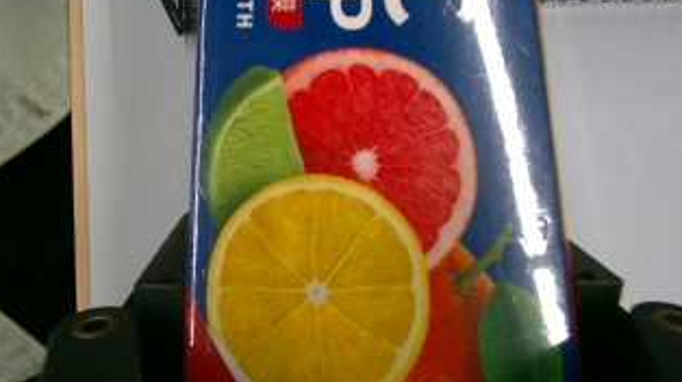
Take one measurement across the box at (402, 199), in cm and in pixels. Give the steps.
Actual size ≈ 5.7 cm
Endpoints: (194, 199), (557, 199)
Size in the image = 557 − 194 = 363 px
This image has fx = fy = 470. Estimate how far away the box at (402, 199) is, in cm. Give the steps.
Depth = focal length × actual size / size in the image = 470 × 5.7 / 363 = 7.4 cm
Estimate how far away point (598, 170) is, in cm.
27.4
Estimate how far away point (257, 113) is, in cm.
7.7
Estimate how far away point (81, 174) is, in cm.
28.2
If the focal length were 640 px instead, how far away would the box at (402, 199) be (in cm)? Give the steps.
Depth = focal length × actual size / size in the image = 640 × 5.7 / 363 = 10.0 cm
